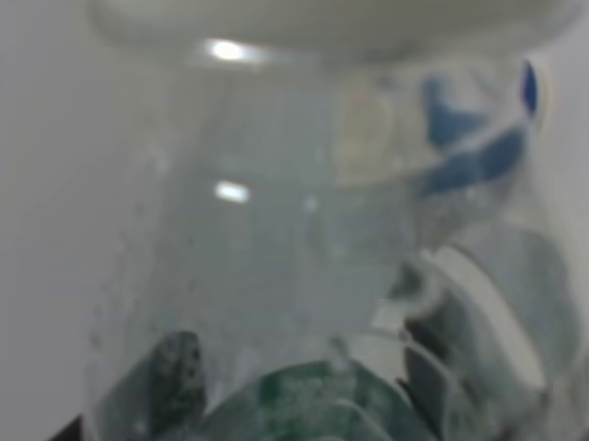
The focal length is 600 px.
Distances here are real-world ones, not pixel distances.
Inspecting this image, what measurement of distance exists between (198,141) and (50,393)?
0.138 m

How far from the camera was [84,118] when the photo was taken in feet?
0.931

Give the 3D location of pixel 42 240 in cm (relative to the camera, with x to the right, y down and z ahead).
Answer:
(-11.5, 0.9, 27.8)

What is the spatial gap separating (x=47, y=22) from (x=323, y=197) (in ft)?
0.507

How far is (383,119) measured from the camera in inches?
12.61

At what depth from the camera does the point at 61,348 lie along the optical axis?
0.278 m

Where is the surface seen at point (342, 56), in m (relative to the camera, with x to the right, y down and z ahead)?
(0.026, -0.090, 0.330)

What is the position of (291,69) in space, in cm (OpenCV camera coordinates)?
(-0.2, -8.2, 32.6)

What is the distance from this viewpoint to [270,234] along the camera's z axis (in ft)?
0.951

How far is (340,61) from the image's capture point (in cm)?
33.0

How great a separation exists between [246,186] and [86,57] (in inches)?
3.81

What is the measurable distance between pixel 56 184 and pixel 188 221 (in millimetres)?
61

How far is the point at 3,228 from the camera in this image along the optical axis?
274 millimetres

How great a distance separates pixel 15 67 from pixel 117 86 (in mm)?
44

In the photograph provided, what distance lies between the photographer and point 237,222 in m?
0.293

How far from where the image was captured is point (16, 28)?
0.279 meters

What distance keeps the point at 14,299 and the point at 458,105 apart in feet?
0.764

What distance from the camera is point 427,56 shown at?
1.049 ft
